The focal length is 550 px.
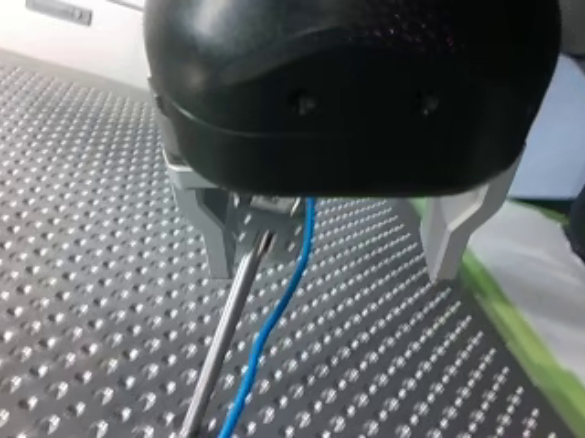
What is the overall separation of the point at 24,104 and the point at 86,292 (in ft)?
0.978

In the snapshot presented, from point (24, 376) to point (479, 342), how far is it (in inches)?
12.44

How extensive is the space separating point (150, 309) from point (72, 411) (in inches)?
3.34

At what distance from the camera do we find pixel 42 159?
0.448 metres

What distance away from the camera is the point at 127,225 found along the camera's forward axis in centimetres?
39.9

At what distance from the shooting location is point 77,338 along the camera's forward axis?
28.4cm

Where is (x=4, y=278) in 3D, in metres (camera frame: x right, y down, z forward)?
(-0.161, 0.033, 0.310)

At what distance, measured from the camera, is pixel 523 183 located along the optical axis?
3.041 ft

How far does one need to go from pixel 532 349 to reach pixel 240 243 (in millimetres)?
335

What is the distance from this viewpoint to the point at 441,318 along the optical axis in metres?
0.435

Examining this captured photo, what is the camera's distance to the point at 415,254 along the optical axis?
0.531 m

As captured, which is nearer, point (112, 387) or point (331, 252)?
point (112, 387)

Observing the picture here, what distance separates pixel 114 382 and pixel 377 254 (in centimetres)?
29.1

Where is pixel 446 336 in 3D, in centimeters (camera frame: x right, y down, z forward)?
(11.6, 8.8, 41.5)

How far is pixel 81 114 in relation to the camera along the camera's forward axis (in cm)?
57.0

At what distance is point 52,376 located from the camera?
0.255 meters

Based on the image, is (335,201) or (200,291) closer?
(200,291)

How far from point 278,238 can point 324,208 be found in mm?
360

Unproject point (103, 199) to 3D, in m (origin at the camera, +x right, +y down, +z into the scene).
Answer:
(-0.144, -0.015, 0.424)

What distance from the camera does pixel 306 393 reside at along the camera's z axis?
0.996 ft

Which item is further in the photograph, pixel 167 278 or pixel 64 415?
pixel 167 278

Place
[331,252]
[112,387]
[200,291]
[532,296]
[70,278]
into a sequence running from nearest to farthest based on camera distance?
[112,387] → [70,278] → [200,291] → [331,252] → [532,296]

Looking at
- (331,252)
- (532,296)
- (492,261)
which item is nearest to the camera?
(331,252)
